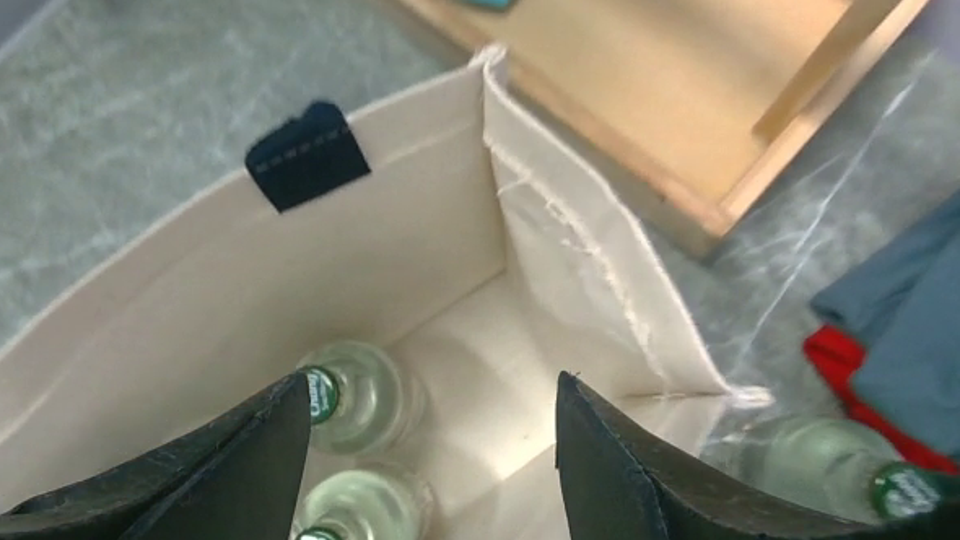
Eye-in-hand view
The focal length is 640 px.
Input: Suppose the camera were aimed squarely at the green-capped bottle at pixel [362, 524]. Which way, right or left, should it pan to center the beverage bottle at pixel [832, 465]?
Output: Right
Input: If you covered the half of the photo that does show the beverage bottle at pixel [832, 465], which half would stay visible, left or right?
Output: Left
